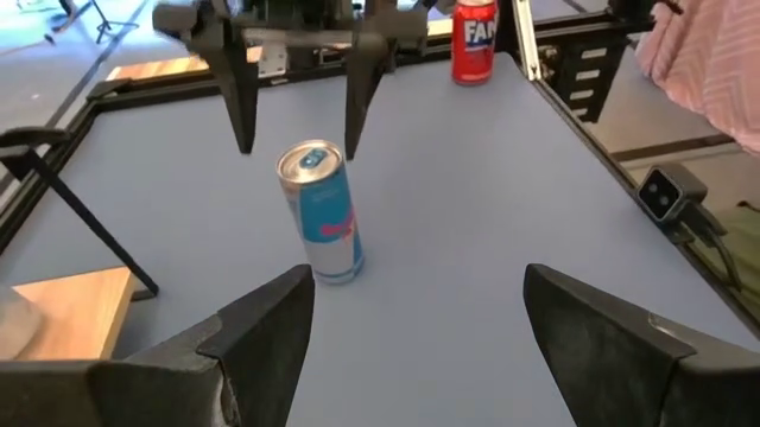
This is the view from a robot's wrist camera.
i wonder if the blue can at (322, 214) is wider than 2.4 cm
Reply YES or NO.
YES
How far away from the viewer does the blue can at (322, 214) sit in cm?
31.8
